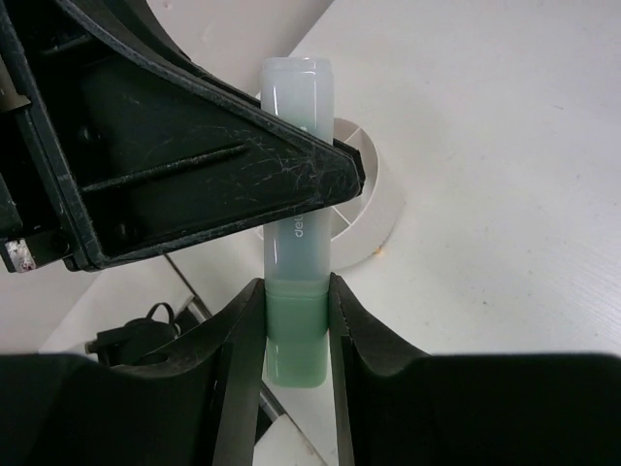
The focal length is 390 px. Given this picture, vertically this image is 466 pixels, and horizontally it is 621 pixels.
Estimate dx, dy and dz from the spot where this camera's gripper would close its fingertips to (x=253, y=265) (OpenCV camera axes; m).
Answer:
(-0.069, 0.019, 0.341)

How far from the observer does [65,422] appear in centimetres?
3.3

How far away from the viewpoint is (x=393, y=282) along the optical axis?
0.399 m

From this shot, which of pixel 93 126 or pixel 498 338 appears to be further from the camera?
pixel 498 338

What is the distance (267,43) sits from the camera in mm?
601

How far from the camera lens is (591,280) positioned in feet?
1.051

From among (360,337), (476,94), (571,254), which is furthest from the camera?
(476,94)

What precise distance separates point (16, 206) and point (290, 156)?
0.077 meters

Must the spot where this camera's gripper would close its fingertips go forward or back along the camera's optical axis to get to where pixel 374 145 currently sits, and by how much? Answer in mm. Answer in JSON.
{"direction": "forward", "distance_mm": 207}

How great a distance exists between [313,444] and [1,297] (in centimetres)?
49.2

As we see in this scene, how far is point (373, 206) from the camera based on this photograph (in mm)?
344

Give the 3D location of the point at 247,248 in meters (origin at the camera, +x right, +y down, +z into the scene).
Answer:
(-0.084, 0.016, 0.504)

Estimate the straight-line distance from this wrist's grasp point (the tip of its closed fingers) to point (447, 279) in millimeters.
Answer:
265

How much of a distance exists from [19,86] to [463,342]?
1.167ft

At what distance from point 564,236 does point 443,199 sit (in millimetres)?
115

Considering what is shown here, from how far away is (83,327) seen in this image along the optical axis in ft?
1.959

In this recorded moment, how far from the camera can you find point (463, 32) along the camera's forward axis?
469mm

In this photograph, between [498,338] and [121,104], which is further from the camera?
[498,338]

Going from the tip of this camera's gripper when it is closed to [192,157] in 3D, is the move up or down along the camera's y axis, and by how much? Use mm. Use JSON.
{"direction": "up", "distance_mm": 43}

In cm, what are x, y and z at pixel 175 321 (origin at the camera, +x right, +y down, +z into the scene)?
(-18.4, 11.6, 51.4)

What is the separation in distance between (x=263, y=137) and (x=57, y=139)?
57 millimetres

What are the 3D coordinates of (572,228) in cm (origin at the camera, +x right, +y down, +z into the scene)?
(23.4, -0.6, 34.0)

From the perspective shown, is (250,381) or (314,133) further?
(314,133)

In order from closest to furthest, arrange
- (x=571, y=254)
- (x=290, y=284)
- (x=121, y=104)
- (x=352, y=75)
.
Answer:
1. (x=121, y=104)
2. (x=290, y=284)
3. (x=571, y=254)
4. (x=352, y=75)

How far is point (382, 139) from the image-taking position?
0.468 m

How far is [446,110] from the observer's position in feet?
1.449

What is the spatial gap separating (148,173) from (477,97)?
16.36 inches
